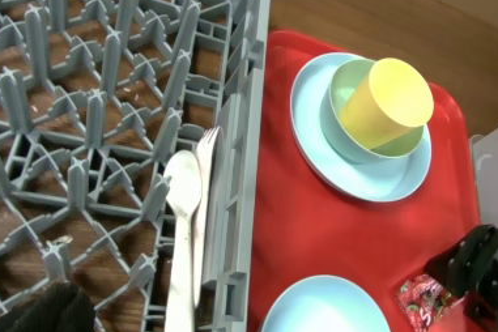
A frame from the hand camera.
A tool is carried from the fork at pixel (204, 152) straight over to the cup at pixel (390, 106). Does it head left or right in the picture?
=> right
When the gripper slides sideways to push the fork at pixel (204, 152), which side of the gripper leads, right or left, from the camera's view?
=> left
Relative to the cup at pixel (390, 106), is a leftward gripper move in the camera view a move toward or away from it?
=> away from
